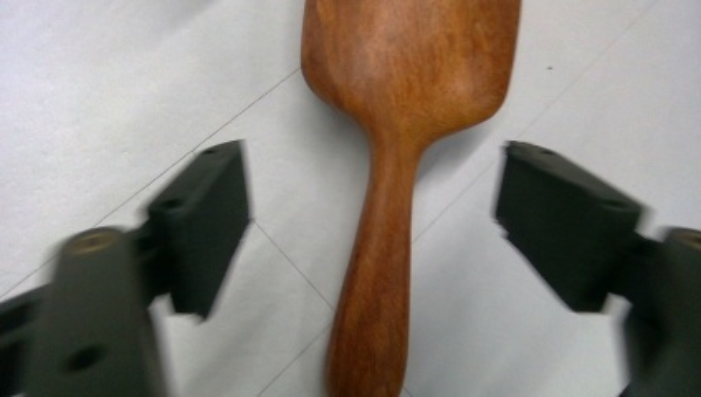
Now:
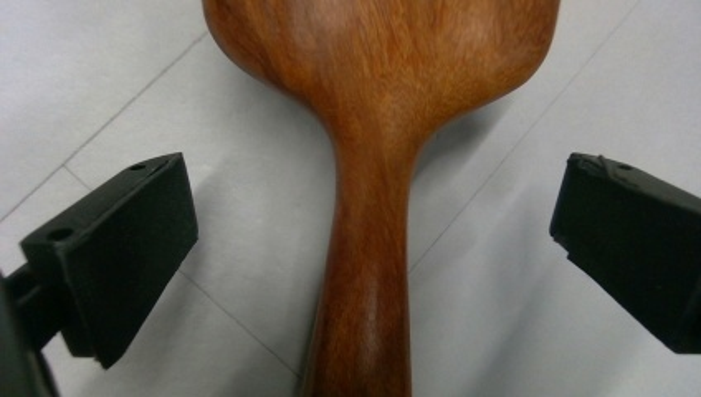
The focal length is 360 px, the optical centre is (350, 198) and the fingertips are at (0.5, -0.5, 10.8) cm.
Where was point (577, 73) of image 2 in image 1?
[536, 118]
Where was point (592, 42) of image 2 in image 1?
[547, 98]
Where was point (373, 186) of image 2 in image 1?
[393, 171]
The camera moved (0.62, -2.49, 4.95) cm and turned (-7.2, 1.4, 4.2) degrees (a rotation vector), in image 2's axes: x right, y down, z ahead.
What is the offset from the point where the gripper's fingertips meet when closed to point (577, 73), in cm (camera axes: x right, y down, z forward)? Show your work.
Same point in image 1: (536, 118)
Lens distortion: small
Corrected for the turn = (536, 118) rotated by (7.2, -1.4, -4.2) degrees = (524, 57)
Disparity in x = 524 − 577 = -53 px
Pixels from centre = 524 − 350 = 174 px
Depth = (focal length × move right − pixels from centre × move ahead) / disparity = (360 × 0.62 − 174 × 4.95) / (-53) = (223.2 − 861.3) / (-53) = -638.1 / (-53) = 12.0 cm
Right of the camera = (x − centre x) × depth / focal length = (577 − 350) × 12.0 / 360 = 7.6 cm
Down from the camera = (y − centre y) × depth / focal length = (73 − 198) × 12.0 / 360 = -4.2 cm
From the fingertips = (right, down, depth) − fingertips = (7.6, -4.2, 12.0) − (0.5, -0.5, 10.8) = (7.1, -3.7, 1.2) cm
Between the fingers? no
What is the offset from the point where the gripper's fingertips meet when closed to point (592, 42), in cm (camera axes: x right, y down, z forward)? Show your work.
Same point in image 1: (547, 98)
Lens distortion: small
Corrected for the turn = (547, 98) rotated by (7.2, -1.4, -4.2) degrees = (535, 34)
Disparity in x = 535 − 592 = -57 px
Pixels from centre = 535 − 350 = 185 px
Depth = (focal length × move right − pixels from centre × move ahead) / disparity = (360 × 0.62 − 185 × 4.95) / (-57) = (223.2 − 915.75) / (-57) = -692.55 / (-57) = 12.1 cm
Right of the camera = (x − centre x) × depth / focal length = (592 − 350) × 12.1 / 360 = 8.1 cm
Down from the camera = (y − centre y) × depth / focal length = (42 − 198) × 12.1 / 360 = -5.2 cm
From the fingertips = (right, down, depth) − fingertips = (8.1, -5.2, 12.1) − (0.5, -0.5, 10.8) = (7.6, -4.7, 1.3) cm
Between the fingers? no
